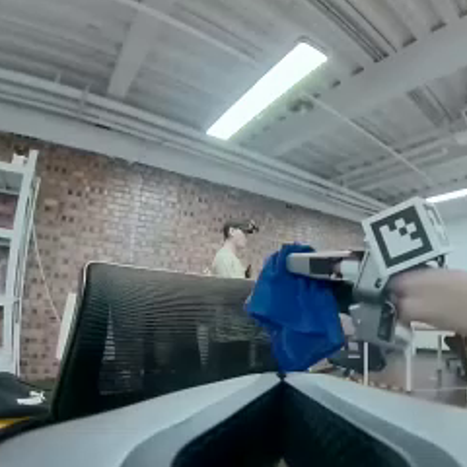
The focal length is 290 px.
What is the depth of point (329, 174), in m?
4.125
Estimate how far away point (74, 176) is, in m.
2.391
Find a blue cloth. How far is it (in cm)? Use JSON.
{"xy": [290, 306], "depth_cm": 36.4}
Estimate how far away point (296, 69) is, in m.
1.600
